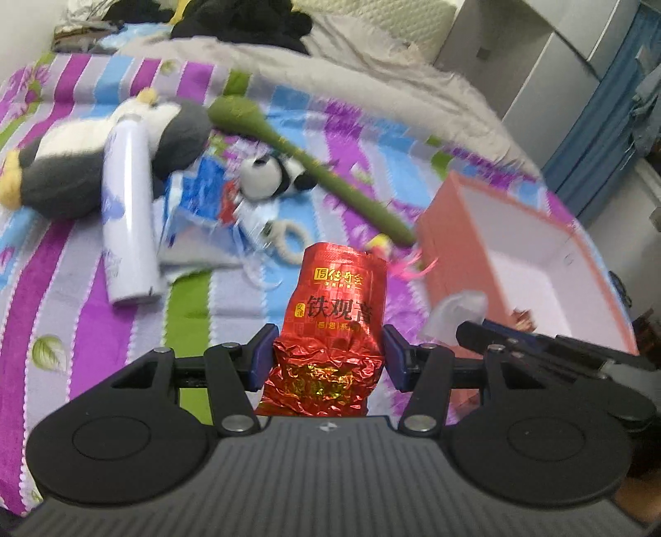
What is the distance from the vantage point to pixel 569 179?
5.908 ft

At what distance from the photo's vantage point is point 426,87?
0.871 m

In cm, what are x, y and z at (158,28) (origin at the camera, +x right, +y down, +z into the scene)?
(-78.3, -106.1, 94.6)

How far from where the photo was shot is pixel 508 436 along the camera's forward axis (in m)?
0.048

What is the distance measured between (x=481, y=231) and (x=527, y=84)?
170.0cm

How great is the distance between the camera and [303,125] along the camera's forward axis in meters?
0.565

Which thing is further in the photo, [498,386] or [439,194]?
[439,194]

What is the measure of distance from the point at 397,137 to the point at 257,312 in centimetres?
49.3

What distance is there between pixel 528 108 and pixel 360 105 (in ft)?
5.580

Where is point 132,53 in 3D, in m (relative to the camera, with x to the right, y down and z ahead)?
(-0.449, -0.469, 0.476)

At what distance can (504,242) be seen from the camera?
1.668 ft

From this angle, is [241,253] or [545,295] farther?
[545,295]

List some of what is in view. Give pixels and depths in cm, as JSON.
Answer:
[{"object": "striped bedsheet", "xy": [82, 330], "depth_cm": 22.4}]

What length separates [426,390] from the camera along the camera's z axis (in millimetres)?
73

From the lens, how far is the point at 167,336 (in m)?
0.261

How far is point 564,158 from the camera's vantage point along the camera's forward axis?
5.932 feet

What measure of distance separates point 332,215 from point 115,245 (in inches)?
11.47

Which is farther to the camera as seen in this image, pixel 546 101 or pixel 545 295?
pixel 546 101
